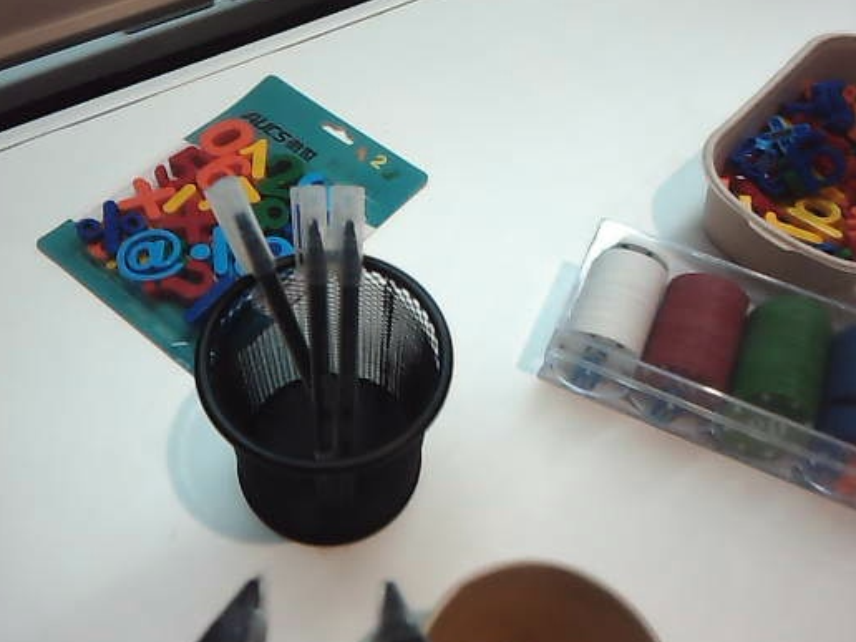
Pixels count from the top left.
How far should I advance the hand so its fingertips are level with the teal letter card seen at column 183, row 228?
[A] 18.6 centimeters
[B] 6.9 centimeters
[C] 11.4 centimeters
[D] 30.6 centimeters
D
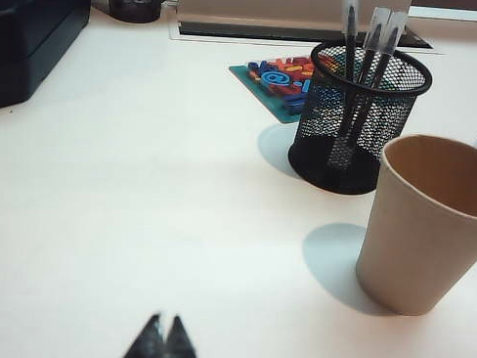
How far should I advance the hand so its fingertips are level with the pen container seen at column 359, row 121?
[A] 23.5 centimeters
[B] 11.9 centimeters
A
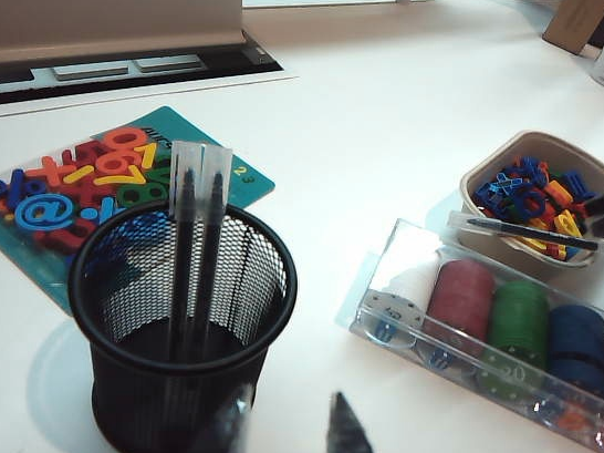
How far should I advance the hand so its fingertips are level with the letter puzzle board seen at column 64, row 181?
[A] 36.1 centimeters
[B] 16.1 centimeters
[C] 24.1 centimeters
C
